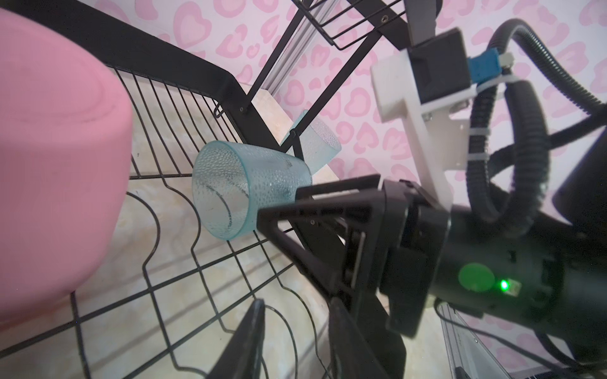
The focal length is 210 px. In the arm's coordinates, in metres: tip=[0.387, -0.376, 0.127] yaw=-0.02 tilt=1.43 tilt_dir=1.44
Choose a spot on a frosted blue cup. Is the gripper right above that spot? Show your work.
Frosted blue cup: at (321, 146)
Where the gripper would land: (190, 377)
Offset right in the image ≈ 0.052 m
Offset up in the image ≈ 0.221 m
Image right, in the arm's axes = (cos(yaw), sin(yaw)) = (cos(-0.02), sin(-0.02)) = (1.000, -0.020)
Image up, in the arm's axes = (-sin(yaw), cos(yaw)) = (0.020, 1.000)
Move = offset right × image right + offset up × image up = 0.052 × (1.000, -0.020) + 0.221 × (0.020, 1.000) = (0.056, 0.220) m
Target = tip + move = (0.387, -0.376) + (0.056, 0.220) = (0.443, -0.156) m
Length of the move = √(0.056² + 0.220²) = 0.227 m
Lined up (within 0.02 m)? 0.227 ≥ 0.02, so no
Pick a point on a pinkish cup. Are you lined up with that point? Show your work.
Pinkish cup: at (66, 121)
Where the gripper would land: (190, 377)
Offset right in the image ≈ -0.107 m
Offset up in the image ≈ 0.030 m
Image right, in the arm's axes = (cos(yaw), sin(yaw)) = (cos(-0.02), sin(-0.02)) = (1.000, -0.020)
Image up, in the arm's axes = (-sin(yaw), cos(yaw)) = (0.020, 1.000)
Move = offset right × image right + offset up × image up = -0.107 × (1.000, -0.020) + 0.030 × (0.020, 1.000) = (-0.106, 0.032) m
Target = tip + move = (0.387, -0.376) + (-0.106, 0.032) = (0.281, -0.344) m
Length of the move = √((-0.106)² + 0.032²) = 0.111 m
Lined up (within 0.02 m)? 0.111 ≥ 0.02, so no
